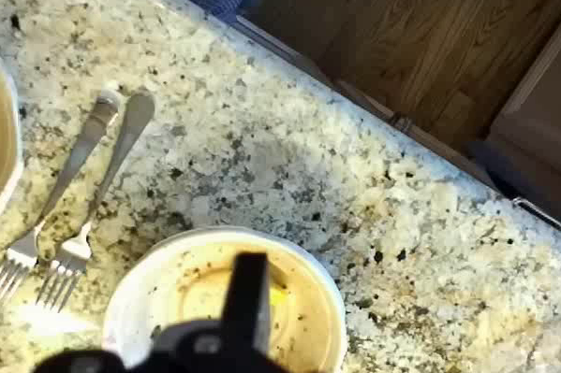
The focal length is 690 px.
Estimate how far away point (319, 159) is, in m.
0.596
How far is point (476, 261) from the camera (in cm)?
64.4
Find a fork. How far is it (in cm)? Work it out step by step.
Position in the image: (74, 254)
Opposite edges: (47, 309), (149, 96)
Span in pixels = sqrt((149 - 47)^2 + (309 - 96)^2) = 236 px
Physical span ≈ 21.1 cm
Distance from the camera = focal length * physical span / span in pixels = 690 * 21.1 / 236 = 61.7 cm
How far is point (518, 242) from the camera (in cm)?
64.2
